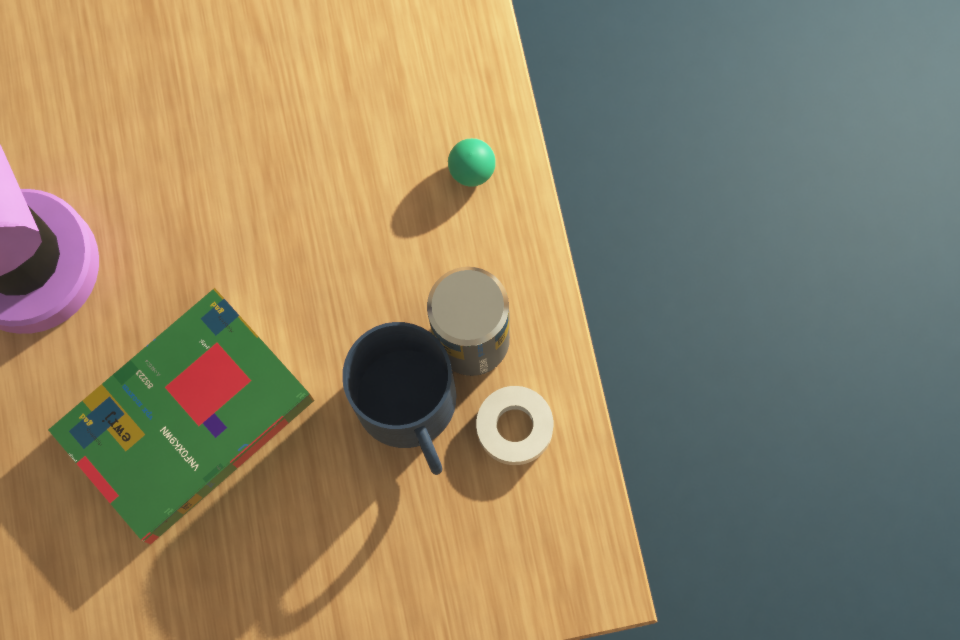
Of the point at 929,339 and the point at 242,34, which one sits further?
the point at 929,339

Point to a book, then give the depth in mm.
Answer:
[181,416], 1270 mm

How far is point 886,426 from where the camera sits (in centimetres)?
205.5

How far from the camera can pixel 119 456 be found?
126.3 cm

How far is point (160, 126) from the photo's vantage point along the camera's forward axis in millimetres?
1370

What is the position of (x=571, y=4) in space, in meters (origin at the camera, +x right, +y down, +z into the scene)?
(0.136, -0.469, 2.221)

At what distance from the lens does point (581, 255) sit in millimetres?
2126

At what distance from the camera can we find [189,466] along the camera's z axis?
4.133 feet

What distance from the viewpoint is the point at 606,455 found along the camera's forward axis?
128.6 cm

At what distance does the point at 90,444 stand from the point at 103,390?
47mm

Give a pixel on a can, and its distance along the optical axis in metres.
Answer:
(470,319), 1.193 metres

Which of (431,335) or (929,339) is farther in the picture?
(929,339)

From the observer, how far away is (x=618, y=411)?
2.069m

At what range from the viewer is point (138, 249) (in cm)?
134.2

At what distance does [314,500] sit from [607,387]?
2.818ft

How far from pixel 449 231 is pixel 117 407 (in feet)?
1.075

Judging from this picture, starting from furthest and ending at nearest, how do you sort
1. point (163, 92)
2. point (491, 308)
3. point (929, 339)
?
point (929, 339), point (163, 92), point (491, 308)

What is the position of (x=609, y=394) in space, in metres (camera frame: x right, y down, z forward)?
(0.180, 0.104, 2.075)

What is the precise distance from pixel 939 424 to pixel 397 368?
40.66 inches
